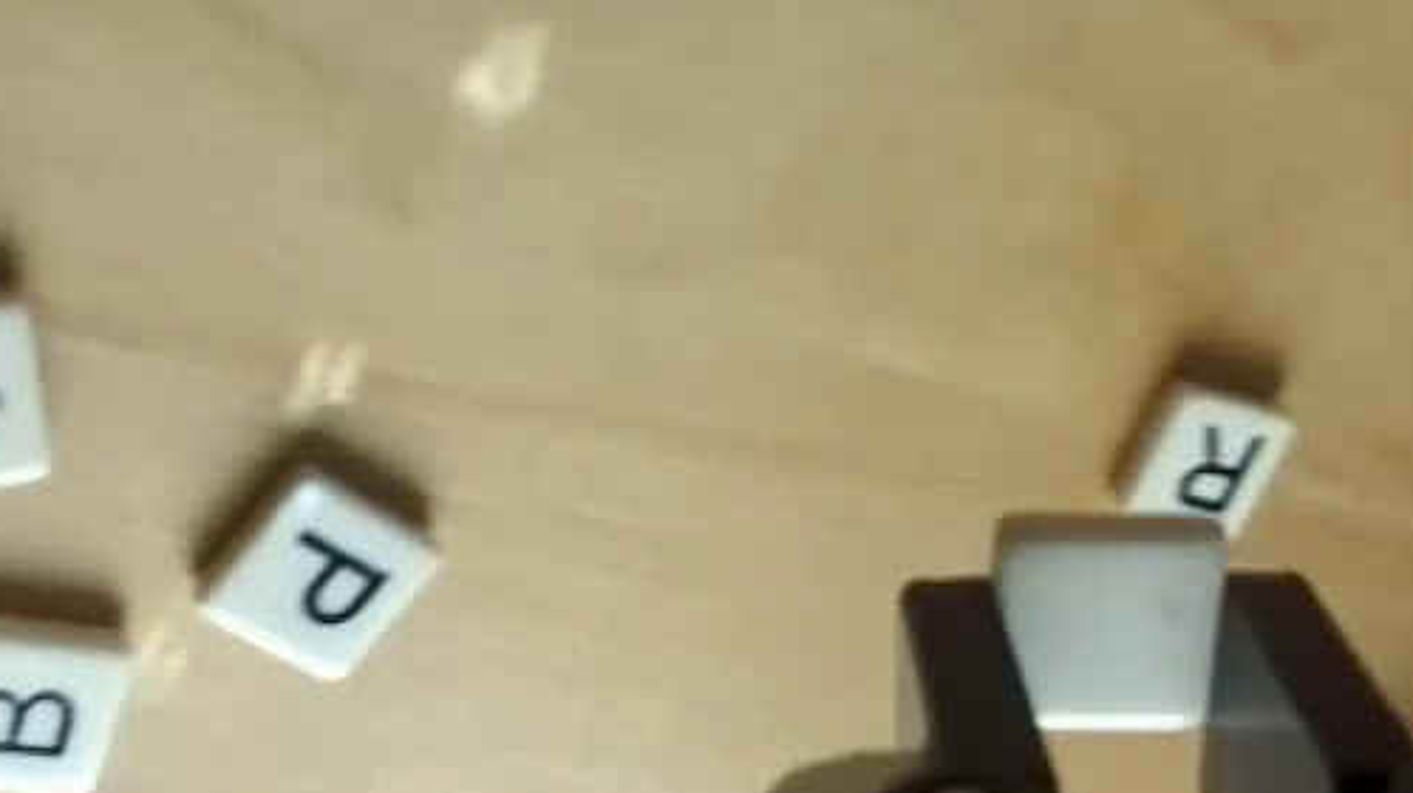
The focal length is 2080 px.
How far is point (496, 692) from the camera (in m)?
0.231
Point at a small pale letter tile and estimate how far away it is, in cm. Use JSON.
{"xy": [1114, 615], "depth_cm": 16.7}
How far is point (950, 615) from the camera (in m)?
0.158
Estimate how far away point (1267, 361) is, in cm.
24.9
